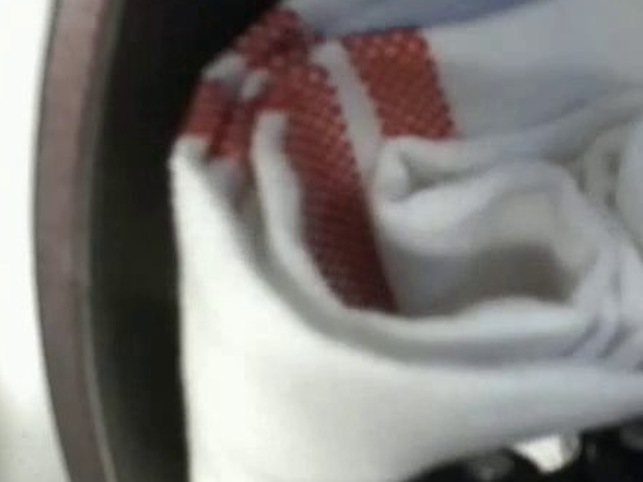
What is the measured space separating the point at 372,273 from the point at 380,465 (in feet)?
0.085

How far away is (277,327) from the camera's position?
0.138m

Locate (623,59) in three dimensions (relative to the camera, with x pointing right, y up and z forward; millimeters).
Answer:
(41, 25, 141)

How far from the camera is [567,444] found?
0.136 meters

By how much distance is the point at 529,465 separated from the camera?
11.8cm

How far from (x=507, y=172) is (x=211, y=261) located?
0.040 meters

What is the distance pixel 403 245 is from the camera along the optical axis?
144 millimetres

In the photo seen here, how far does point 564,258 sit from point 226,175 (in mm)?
47

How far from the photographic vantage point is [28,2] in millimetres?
172

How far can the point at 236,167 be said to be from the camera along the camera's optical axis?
14.8cm

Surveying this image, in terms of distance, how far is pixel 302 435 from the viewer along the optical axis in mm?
142

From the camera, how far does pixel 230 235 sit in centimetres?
14.4

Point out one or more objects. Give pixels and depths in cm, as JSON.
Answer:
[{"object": "white towel", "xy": [639, 229], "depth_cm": 13.4}]

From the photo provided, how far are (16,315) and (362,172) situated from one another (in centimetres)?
8.7

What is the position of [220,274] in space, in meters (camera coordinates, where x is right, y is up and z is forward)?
(-0.013, -0.004, 0.142)
